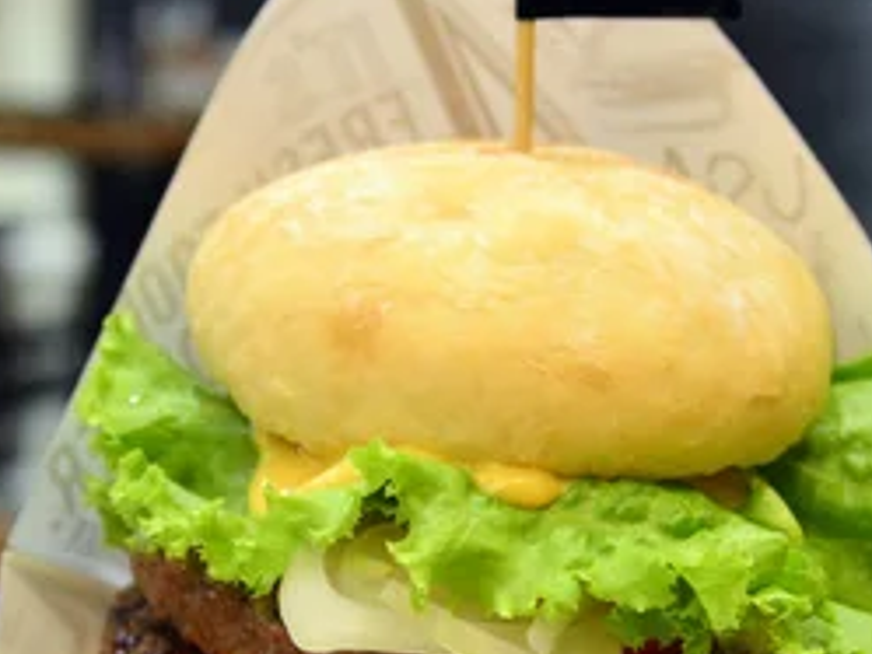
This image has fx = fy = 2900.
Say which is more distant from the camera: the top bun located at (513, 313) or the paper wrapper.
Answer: The paper wrapper.
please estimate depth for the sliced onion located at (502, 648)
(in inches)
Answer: 17.5 inches.
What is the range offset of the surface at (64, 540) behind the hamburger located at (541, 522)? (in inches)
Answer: 4.0 inches.
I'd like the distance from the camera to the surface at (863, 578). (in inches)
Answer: 18.7 inches.
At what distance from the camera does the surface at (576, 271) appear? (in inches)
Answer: 18.0 inches.
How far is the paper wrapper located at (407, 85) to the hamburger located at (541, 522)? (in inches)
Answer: 5.3 inches.
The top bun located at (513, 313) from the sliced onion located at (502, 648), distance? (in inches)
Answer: 2.1 inches.
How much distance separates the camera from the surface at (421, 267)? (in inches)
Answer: 18.1 inches.
